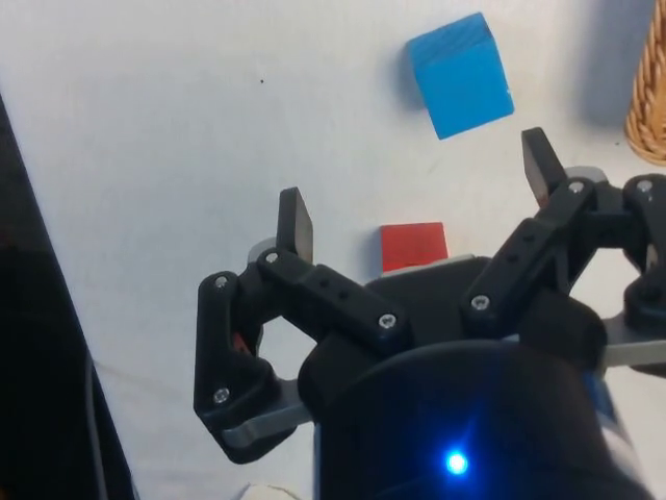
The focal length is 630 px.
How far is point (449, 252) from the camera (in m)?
0.52
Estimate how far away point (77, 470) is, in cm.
115.7
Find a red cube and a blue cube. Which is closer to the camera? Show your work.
Red cube: at (413, 249), depth ~ 47.9 cm
Blue cube: at (460, 73), depth ~ 37.3 cm
Compare the depths: 37.3 < 47.9
Closer: blue cube
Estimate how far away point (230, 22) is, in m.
0.41
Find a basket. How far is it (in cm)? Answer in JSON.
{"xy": [647, 99], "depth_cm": 37.2}
